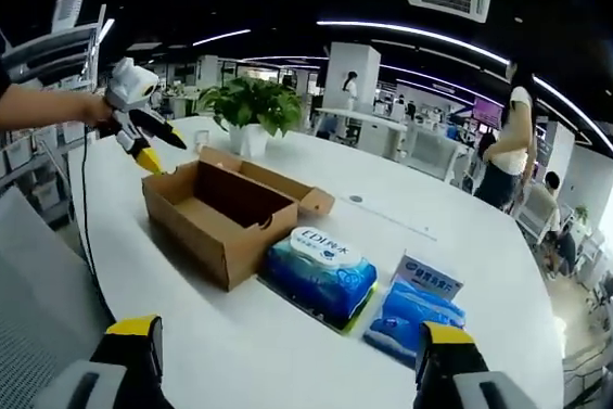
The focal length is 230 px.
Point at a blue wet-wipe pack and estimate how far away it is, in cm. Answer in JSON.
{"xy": [321, 275], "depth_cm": 28.3}
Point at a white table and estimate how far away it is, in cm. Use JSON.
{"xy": [258, 370], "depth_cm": 21.5}
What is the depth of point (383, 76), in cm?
536.3
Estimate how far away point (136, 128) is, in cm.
28.1
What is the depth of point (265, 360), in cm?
22.7
